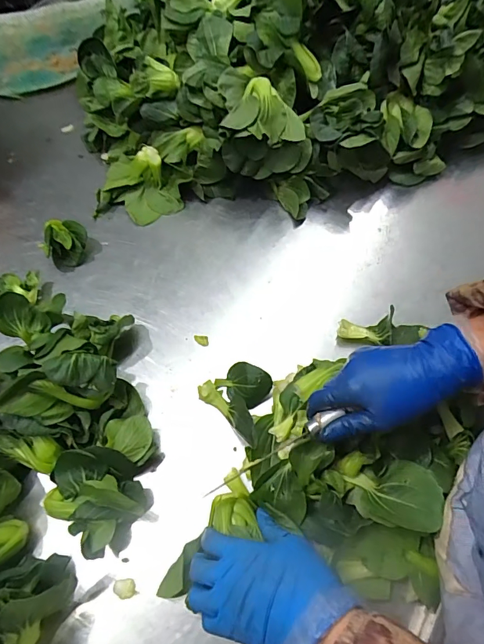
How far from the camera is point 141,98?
55.5 centimetres

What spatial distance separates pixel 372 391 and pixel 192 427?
210mm

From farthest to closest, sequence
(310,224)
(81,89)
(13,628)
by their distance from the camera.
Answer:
(81,89) → (310,224) → (13,628)

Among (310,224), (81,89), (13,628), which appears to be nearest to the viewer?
(13,628)

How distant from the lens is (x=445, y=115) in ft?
1.964

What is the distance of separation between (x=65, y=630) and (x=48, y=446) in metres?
0.167

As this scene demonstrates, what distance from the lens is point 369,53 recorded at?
1.959 ft

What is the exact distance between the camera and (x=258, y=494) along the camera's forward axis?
0.388 meters

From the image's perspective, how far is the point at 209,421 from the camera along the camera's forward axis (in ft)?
1.461

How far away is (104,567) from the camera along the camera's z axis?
373 mm

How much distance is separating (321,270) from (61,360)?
1.105 feet

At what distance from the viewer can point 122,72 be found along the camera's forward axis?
0.606 meters

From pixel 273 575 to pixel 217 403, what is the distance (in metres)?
0.192

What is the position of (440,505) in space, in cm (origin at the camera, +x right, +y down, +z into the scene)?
(17.4, 16.1, 34.1)

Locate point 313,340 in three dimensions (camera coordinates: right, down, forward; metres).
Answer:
(0.087, 0.024, 0.492)

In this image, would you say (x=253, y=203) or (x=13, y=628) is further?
(x=253, y=203)

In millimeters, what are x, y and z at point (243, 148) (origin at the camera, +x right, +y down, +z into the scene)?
(2, -221, 541)

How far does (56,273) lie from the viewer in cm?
54.4

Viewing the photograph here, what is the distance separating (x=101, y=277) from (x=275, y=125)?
298 mm

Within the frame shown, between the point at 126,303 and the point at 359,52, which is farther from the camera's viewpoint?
the point at 359,52

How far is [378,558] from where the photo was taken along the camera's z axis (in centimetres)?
35.7

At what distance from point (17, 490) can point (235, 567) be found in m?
0.242

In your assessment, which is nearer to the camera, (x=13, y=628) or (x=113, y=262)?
(x=13, y=628)
